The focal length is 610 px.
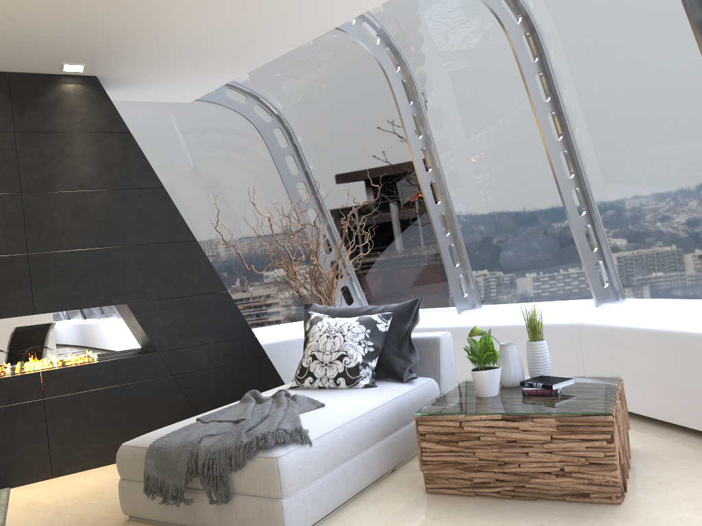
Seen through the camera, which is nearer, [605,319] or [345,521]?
[345,521]

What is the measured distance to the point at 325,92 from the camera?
18.9ft

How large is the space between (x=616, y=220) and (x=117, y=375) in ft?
12.7

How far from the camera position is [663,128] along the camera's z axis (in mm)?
3757

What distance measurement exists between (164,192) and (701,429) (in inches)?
157

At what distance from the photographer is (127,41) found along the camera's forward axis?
160 inches

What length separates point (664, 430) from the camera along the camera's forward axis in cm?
374

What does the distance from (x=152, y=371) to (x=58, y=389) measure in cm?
65

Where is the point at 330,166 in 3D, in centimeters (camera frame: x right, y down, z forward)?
(-20, -98, 614)

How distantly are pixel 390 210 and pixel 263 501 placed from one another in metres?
3.59

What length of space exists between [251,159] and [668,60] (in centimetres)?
385

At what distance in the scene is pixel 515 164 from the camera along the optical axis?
492cm

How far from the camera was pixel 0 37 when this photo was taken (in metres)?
3.77

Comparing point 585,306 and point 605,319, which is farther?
point 585,306

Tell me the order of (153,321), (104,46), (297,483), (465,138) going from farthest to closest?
(465,138) → (153,321) → (104,46) → (297,483)

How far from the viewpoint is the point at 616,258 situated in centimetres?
463

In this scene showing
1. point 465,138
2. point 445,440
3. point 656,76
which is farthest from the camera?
point 465,138

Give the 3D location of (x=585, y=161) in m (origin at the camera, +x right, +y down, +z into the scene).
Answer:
(1.74, -0.75, 4.52)

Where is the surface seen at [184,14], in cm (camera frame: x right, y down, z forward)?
(-103, -154, 375)

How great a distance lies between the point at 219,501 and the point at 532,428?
1530 millimetres

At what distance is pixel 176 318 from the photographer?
4754mm

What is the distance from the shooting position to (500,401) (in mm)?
3225
